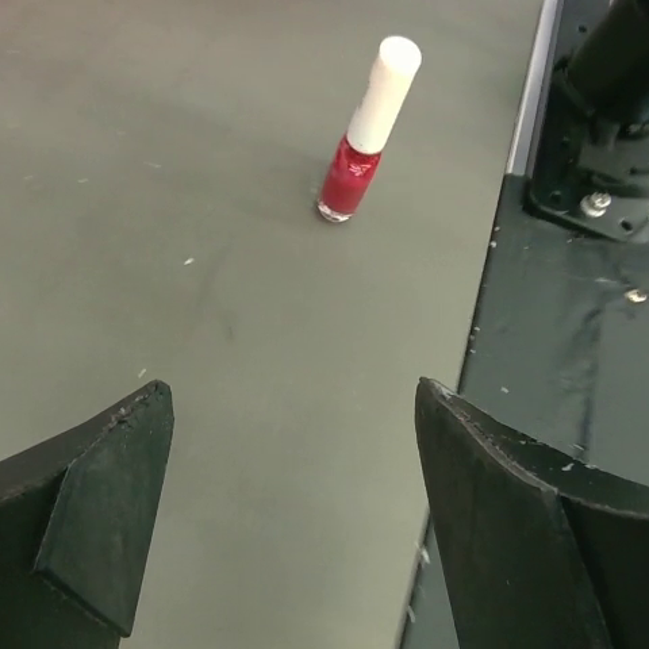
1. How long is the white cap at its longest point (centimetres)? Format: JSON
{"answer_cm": 4.6}
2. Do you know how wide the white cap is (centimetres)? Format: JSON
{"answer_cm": 1.3}
